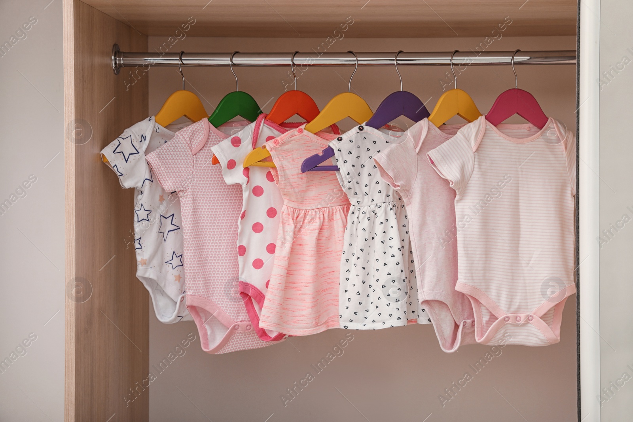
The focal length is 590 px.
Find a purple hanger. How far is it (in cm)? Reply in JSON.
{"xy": [377, 121], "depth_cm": 101.4}
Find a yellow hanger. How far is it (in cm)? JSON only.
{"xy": [342, 108], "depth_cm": 102.1}
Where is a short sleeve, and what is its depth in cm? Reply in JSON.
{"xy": [568, 152], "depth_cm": 100.8}
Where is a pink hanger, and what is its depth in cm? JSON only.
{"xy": [516, 105], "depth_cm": 102.5}
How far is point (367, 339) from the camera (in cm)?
132.4
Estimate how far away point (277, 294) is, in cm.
100.7
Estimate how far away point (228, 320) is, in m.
1.067
